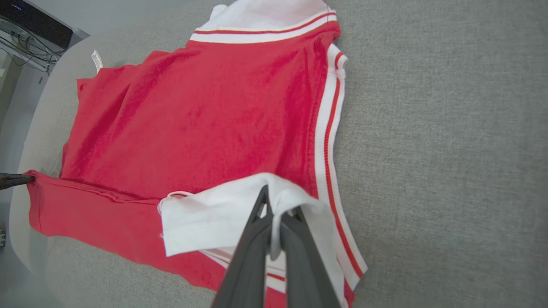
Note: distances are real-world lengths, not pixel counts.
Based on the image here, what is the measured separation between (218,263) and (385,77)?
188 mm

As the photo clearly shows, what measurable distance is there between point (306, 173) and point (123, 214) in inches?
7.33

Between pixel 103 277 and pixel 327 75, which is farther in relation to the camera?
pixel 103 277

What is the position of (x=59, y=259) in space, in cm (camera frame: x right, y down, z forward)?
(-27.1, 13.4, 25.3)

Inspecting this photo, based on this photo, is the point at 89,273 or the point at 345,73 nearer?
the point at 345,73

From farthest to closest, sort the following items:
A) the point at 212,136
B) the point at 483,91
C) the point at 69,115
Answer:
the point at 69,115, the point at 212,136, the point at 483,91

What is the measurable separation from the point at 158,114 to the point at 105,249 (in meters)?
0.15

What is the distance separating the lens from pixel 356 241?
131mm

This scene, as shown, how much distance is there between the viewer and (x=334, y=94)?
0.16m

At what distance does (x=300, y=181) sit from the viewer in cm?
15.2

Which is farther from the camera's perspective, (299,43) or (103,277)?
(103,277)

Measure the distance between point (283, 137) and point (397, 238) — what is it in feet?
0.32

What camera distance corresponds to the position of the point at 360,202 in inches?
5.39

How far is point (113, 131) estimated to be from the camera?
253 mm

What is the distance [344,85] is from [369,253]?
11.9cm

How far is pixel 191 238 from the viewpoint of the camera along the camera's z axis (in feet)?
0.41

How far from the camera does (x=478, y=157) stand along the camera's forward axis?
121 millimetres

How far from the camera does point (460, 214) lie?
117 millimetres

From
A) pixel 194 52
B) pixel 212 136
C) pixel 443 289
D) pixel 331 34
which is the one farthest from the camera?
pixel 194 52

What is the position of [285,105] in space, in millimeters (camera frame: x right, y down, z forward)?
(9, -37, 161)

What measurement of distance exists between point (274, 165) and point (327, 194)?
4.3cm

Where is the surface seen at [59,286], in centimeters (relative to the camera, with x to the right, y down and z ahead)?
(-26.6, 16.6, 24.6)

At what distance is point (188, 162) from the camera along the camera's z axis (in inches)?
7.72
